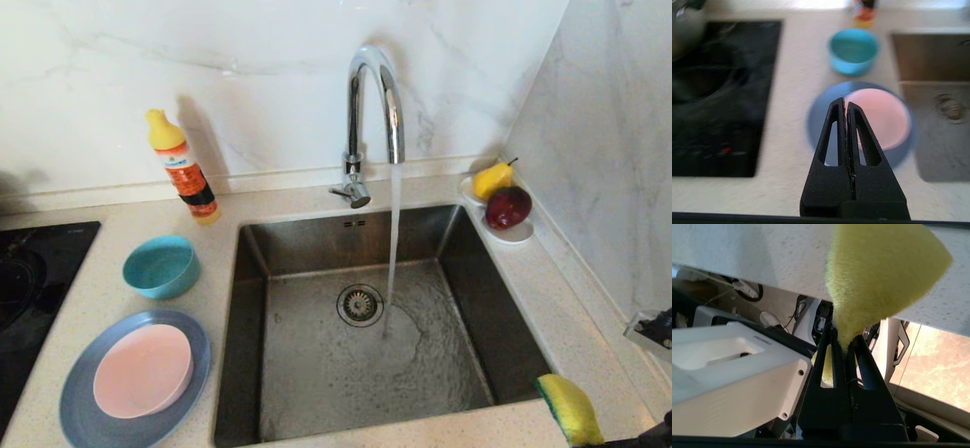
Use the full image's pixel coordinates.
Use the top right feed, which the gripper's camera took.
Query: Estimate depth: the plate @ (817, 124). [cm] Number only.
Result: 38.6
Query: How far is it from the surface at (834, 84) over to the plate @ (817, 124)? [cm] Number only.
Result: 11.7
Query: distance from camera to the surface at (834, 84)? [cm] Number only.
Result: 45.5
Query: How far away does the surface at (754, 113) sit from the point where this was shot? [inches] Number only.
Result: 16.4
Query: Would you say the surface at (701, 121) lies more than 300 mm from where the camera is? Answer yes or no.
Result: Yes.
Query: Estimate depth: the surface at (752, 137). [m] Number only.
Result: 0.390
